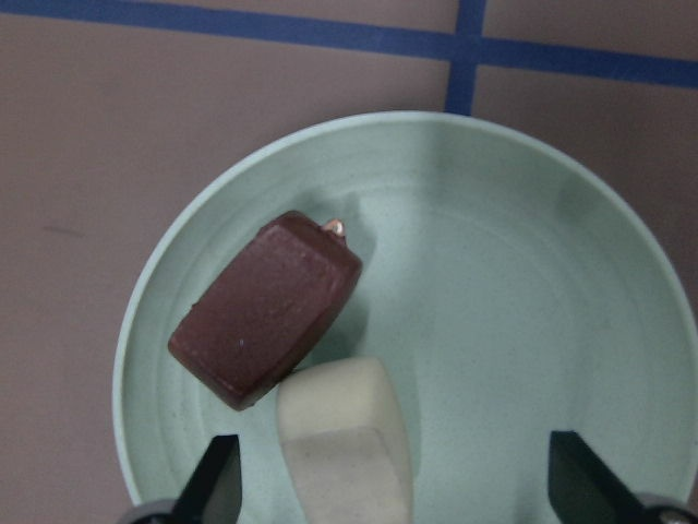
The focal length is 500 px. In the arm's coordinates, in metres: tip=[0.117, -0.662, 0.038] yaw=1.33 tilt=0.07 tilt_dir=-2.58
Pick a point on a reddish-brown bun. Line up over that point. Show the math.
Reddish-brown bun: at (267, 311)
Spot straight below the gripper: (390, 445)
Offset right in the image ≈ -0.036 m
Offset up in the image ≈ 0.045 m
Image right, in the arm's axes = (cos(yaw), sin(yaw)) = (cos(1.33), sin(1.33)) = (0.238, 0.971)
Image up, in the arm's axes = (-sin(yaw), cos(yaw)) = (-0.971, 0.238)
Move = offset right × image right + offset up × image up = -0.036 × (0.238, 0.971) + 0.045 × (-0.971, 0.238) = (-0.052, -0.024) m
Goal = tip + move = (0.117, -0.662) + (-0.052, -0.024) = (0.065, -0.686) m
Distance to move = √((-0.052)² + (-0.024)²) = 0.057 m
Already lined up (within 0.02 m)? 0.057 ≥ 0.02, so no
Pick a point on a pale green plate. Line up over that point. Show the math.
Pale green plate: at (512, 250)
Spot straight below the gripper: (390, 445)
Offset right in the image ≈ 0.046 m
Offset up in the image ≈ 0.061 m
Image right, in the arm's axes = (cos(yaw), sin(yaw)) = (cos(1.33), sin(1.33)) = (0.238, 0.971)
Image up, in the arm's axes = (-sin(yaw), cos(yaw)) = (-0.971, 0.238)
Move = offset right × image right + offset up × image up = 0.046 × (0.238, 0.971) + 0.061 × (-0.971, 0.238) = (-0.048, 0.059) m
Goal = tip + move = (0.117, -0.662) + (-0.048, 0.059) = (0.069, -0.603) m
Distance to move = √((-0.048)² + 0.059²) = 0.076 m
Already lined up (within 0.02 m)? 0.076 ≥ 0.02, so no
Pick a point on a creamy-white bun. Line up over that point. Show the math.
Creamy-white bun: at (344, 436)
Spot straight below the gripper: (390, 445)
Offset right in the image ≈ -0.014 m
Offset up in the image ≈ 0.009 m
Image right, in the arm's axes = (cos(yaw), sin(yaw)) = (cos(1.33), sin(1.33)) = (0.238, 0.971)
Image up, in the arm's axes = (-sin(yaw), cos(yaw)) = (-0.971, 0.238)
Move = offset right × image right + offset up × image up = -0.014 × (0.238, 0.971) + 0.009 × (-0.971, 0.238) = (-0.012, -0.011) m
Goal = tip + move = (0.117, -0.662) + (-0.012, -0.011) = (0.105, -0.673) m
Distance to move = √((-0.012)² + (-0.011)²) = 0.016 m
Already lined up (within 0.02 m)? 0.016 < 0.02, so yes
